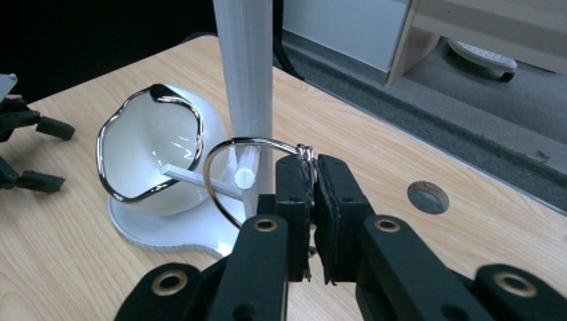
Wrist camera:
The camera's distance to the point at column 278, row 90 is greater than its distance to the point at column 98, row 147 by 21.1 cm.
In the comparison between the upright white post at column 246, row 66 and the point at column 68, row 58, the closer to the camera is the upright white post at column 246, row 66.
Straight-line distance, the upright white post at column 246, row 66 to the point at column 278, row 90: 39.9 cm.
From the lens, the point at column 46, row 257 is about 29.6 cm away.
